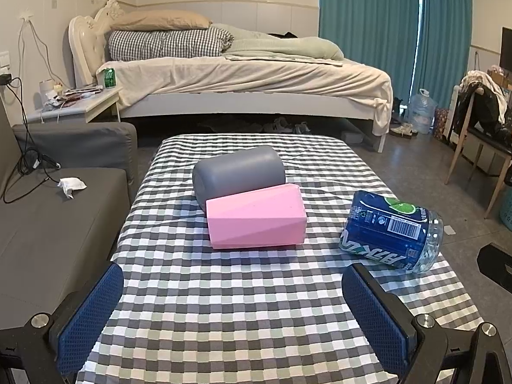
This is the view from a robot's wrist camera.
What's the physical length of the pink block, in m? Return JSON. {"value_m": 0.096}
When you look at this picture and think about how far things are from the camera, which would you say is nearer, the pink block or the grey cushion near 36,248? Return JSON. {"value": "pink block"}
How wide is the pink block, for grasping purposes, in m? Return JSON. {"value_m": 0.057}
